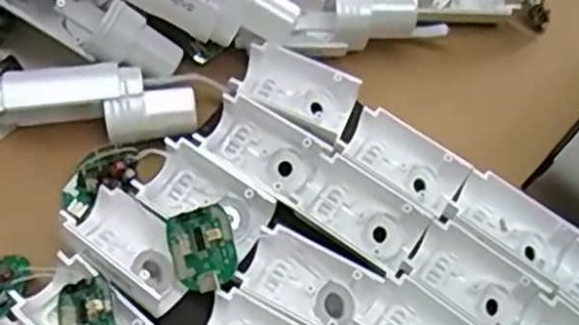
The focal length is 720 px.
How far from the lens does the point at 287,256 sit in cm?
32.4

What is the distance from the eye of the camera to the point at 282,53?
35.9cm

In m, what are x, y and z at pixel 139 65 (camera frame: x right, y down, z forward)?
(-0.073, -0.047, 0.349)

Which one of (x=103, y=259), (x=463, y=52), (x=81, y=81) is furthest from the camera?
(x=463, y=52)

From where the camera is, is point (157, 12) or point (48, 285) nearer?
point (48, 285)

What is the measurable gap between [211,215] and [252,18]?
0.106 m

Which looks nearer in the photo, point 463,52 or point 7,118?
point 7,118

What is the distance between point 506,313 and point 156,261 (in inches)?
6.16

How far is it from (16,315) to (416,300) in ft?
0.556

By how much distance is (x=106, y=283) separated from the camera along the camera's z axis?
29.0 centimetres

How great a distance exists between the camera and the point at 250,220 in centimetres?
32.8

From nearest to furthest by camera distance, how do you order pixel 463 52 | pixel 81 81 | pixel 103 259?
pixel 103 259 → pixel 81 81 → pixel 463 52

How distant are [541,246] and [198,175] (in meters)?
0.162

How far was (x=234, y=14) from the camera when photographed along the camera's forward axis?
0.348 m

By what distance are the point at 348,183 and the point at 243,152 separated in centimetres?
5.3

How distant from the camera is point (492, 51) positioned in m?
0.407

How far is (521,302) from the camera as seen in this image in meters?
0.320

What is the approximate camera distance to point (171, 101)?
345 millimetres

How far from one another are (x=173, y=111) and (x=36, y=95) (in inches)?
2.50

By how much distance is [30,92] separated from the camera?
13.01 inches

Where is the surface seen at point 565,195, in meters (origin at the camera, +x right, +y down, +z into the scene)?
(0.129, 0.015, 0.336)

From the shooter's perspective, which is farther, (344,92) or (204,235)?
(344,92)

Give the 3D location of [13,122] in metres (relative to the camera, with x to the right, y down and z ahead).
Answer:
(-0.138, -0.020, 0.357)
